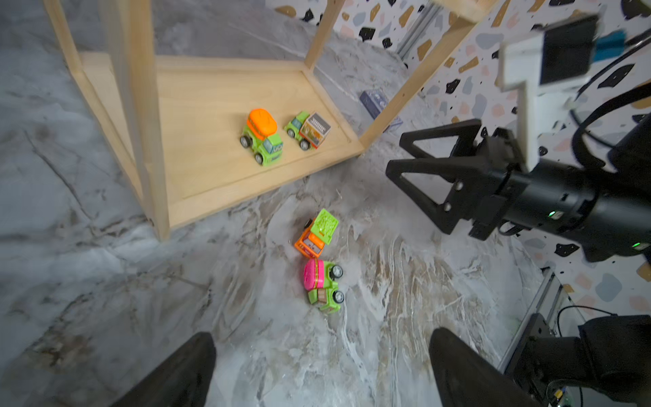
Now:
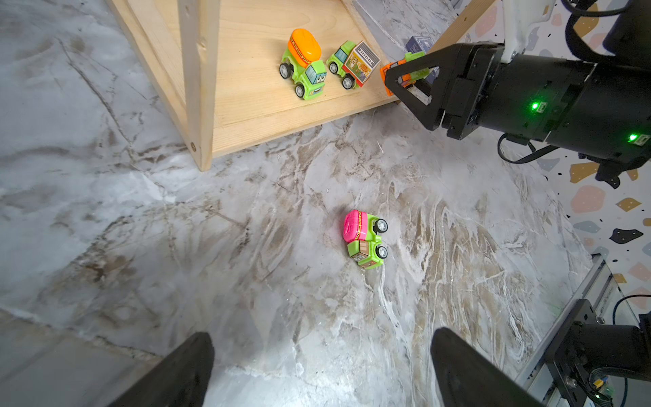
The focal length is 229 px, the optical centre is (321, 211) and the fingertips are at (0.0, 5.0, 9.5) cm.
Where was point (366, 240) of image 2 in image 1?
[324, 287]
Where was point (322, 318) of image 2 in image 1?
[286, 370]
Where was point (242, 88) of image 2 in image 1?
[202, 161]
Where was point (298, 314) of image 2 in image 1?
[262, 370]
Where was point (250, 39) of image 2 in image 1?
[210, 116]
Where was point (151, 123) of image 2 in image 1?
[113, 199]
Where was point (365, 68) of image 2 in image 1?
[318, 135]
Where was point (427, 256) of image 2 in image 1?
[387, 292]
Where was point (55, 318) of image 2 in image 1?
out of view
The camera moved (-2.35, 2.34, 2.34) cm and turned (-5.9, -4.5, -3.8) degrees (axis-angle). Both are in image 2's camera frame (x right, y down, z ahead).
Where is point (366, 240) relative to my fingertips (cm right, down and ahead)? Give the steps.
Match in image 1: (324, 287)
Lens distortion: small
Corrected for the turn = (324, 287) rotated by (5.9, 4.5, 3.8) degrees = (338, 262)
Parallax in x = 338 - 366 = -28 px
Pixels from centre = 338 - 321 = 17 px
Depth = (focal length * move right - pixels from centre * move ahead) / parallax = (229 * (-2.35) - 17 * 2.34) / (-28) = (-538.15 - 39.78) / (-28) = -577.93 / (-28) = 20.6 cm
Right of the camera = (x - centre x) * depth / focal length = (366 - 321) * 20.6 / 229 = 4.0 cm
Down from the camera = (y - centre y) * depth / focal length = (240 - 211) * 20.6 / 229 = 2.6 cm
Offset = (right, down, depth) - fingertips = (4.0, 2.6, 20.6) - (0.0, 5.0, 9.5) = (4.0, -2.4, 11.1) cm
Between the fingers? no
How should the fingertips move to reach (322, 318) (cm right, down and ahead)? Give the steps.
Match in image 1: (286, 370)
Lens distortion: small
Corrected for the turn = (286, 370) rotated by (5.9, 4.5, 3.8) degrees = (297, 334)
Parallax in x = 297 - 322 = -25 px
Pixels from centre = 297 - 321 = -24 px
Depth = (focal length * move right - pixels from centre * move ahead) / parallax = (229 * (-2.35) - (-24) * 2.34) / (-25) = (-538.15 - (-56.16)) / (-25) = -481.99 / (-25) = 19.3 cm
Right of the camera: about 0.1 cm
Down from the camera: about 8.5 cm
Offset = (right, down, depth) - fingertips = (0.1, 8.5, 19.3) - (0.0, 5.0, 9.5) = (0.1, 3.5, 9.8) cm
Between the fingers? no
